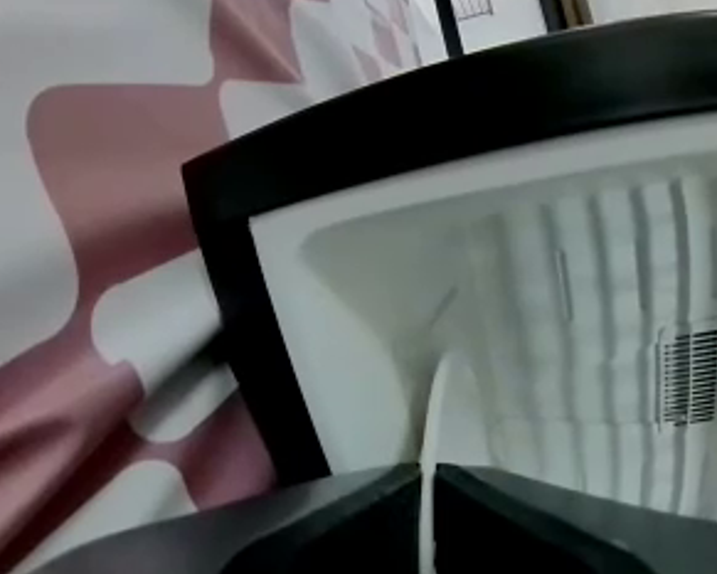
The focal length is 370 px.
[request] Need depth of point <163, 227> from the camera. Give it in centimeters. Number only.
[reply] 12.4
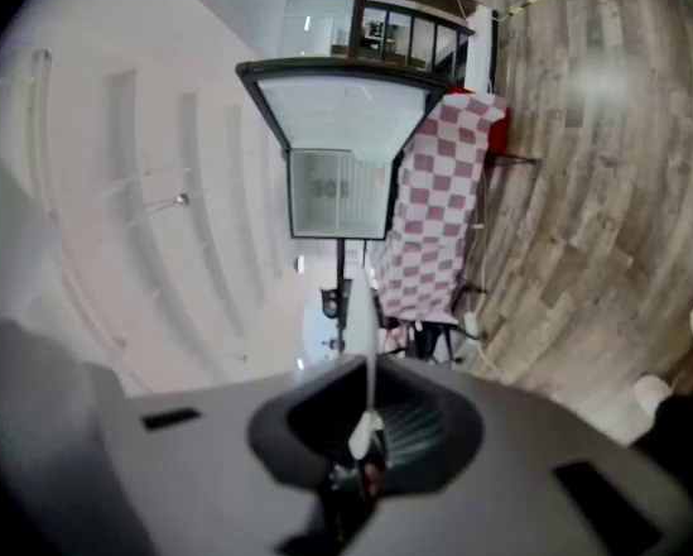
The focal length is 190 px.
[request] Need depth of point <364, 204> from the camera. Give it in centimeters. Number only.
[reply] 98.5
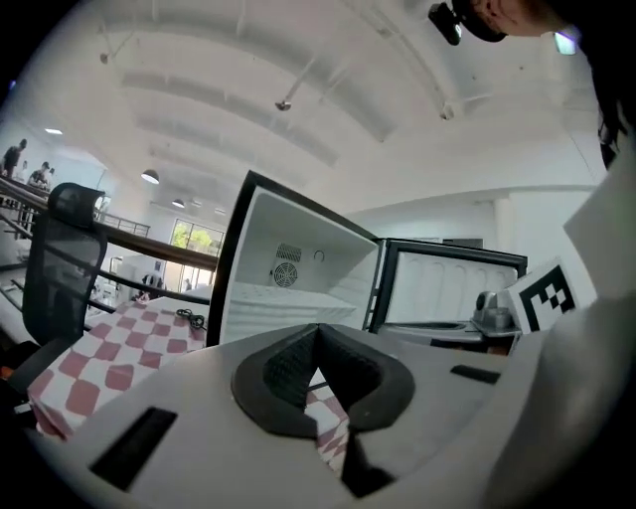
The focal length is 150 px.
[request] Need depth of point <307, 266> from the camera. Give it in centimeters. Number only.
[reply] 53.8
